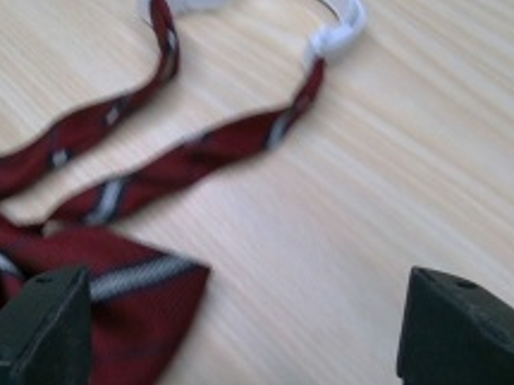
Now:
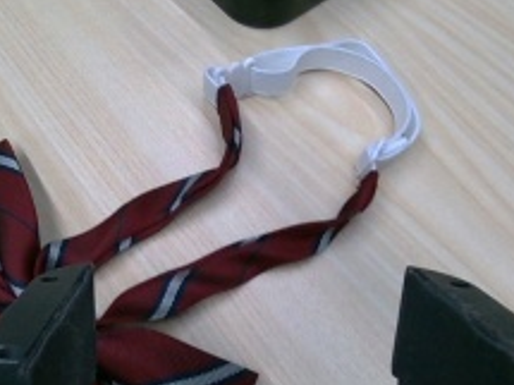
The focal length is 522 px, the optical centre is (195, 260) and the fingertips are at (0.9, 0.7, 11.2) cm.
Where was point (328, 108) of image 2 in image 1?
[270, 18]
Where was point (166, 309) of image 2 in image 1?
[107, 215]
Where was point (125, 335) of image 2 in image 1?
[60, 239]
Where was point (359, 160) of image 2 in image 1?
[304, 57]
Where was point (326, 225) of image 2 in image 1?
[274, 116]
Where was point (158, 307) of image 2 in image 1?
[98, 212]
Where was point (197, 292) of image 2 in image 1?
[139, 196]
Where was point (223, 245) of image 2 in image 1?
[165, 149]
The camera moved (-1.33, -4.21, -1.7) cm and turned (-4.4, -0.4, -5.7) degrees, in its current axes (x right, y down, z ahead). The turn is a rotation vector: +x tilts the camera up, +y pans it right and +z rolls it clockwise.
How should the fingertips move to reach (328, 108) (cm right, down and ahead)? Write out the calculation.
Match in image 1: (270, 18)
Lens distortion: small
Corrected for the turn = (270, 18) rotated by (4.4, 0.4, 5.7) degrees = (303, -24)
Parallax in y = -24 - 108 = -132 px
Pixels from centre = -24 - 260 = -284 px
Depth = (focal length × move down - pixels from centre × move ahead) / parallax = (522 × (-4.21) - (-284) × (-1.7)) / (-132) = (-2197.62 - 482.8) / (-132) = -2680.42 / (-132) = 20.3 cm
Right of the camera = (x - centre x) × depth / focal length = (328 - 195) × 20.3 / 522 = 5.2 cm
Down from the camera = (y - centre y) × depth / focal length = (108 - 260) × 20.3 / 522 = -5.9 cm
From the fingertips = (right, down, depth) - fingertips = (5.2, -5.9, 20.3) - (0.9, 0.7, 11.2) = (4.3, -6.6, 9.1) cm
If I closed now, would that point be between the fingertips? no
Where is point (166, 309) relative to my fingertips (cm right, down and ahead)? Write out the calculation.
Match in image 1: (107, 215)
Lens distortion: small
Corrected for the turn = (107, 215) rotated by (4.4, 0.4, 5.7) degrees = (117, 166)
Parallax in y = 166 - 309 = -143 px
Pixels from centre = 166 - 260 = -94 px
Depth = (focal length × move down - pixels from centre × move ahead) / parallax = (522 × (-4.21) - (-94) × (-1.7)) / (-143) = (-2197.62 - 159.8) / (-143) = -2357.42 / (-143) = 16.5 cm
Right of the camera = (x - centre x) × depth / focal length = (166 - 195) × 16.5 / 522 = -0.9 cm
Down from the camera = (y - centre y) × depth / focal length = (309 - 260) × 16.5 / 522 = 1.5 cm
From the fingertips = (right, down, depth) - fingertips = (-0.9, 1.5, 16.5) - (0.9, 0.7, 11.2) = (-1.8, 0.8, 5.3) cm
If I closed now, would that point be between the fingertips? no
